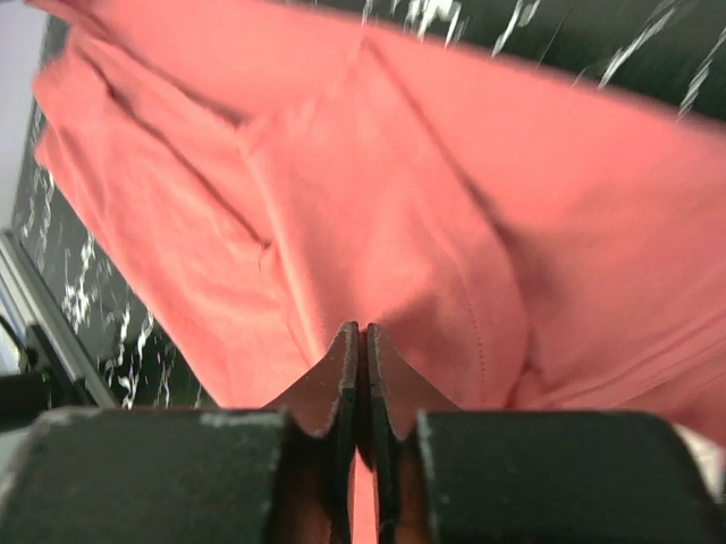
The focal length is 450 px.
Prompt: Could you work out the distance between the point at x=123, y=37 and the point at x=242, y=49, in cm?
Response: About 19.1 centimetres.

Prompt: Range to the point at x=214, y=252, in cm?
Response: About 30.8 centimetres.

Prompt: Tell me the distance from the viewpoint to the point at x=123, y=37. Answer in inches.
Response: About 16.0 inches.

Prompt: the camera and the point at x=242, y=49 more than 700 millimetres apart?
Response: No.

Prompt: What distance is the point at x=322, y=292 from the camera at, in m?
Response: About 0.212 metres.

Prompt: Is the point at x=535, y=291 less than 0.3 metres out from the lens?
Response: Yes.

